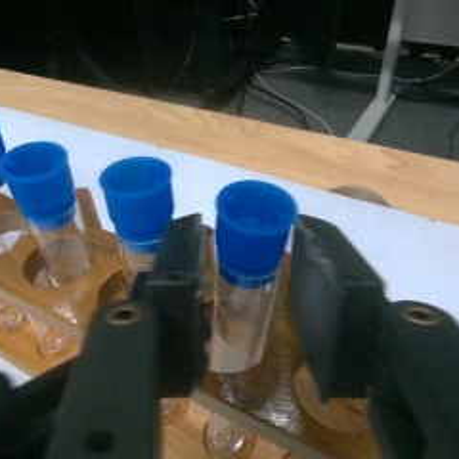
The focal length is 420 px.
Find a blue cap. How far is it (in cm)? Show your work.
Location: (33, 167)
Opposite edges: (24, 145), (65, 223)
Apparent span = √((65 − 24)² + (223 − 145)²) = 88 px
Real span ≈ 2.2 cm
Distance from the camera = focal length × real span / apparent span = 420 × 2.2 / 88 = 10.5 cm
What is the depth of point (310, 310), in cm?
7.9
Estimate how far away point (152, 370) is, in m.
0.06
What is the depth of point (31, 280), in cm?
13.0
